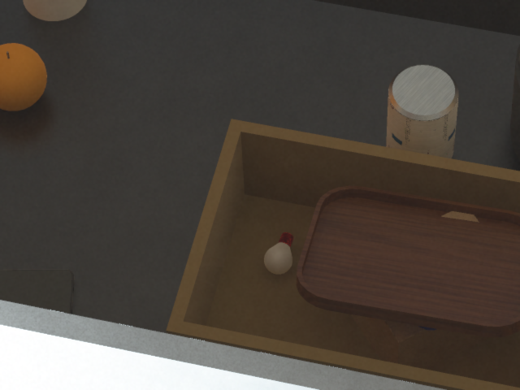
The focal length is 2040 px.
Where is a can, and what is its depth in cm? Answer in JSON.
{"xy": [422, 110], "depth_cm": 213.5}
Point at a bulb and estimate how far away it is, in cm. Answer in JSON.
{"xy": [279, 255], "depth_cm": 213.2}
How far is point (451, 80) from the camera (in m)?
2.155
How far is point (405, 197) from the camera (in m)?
2.091
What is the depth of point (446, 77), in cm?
215.8
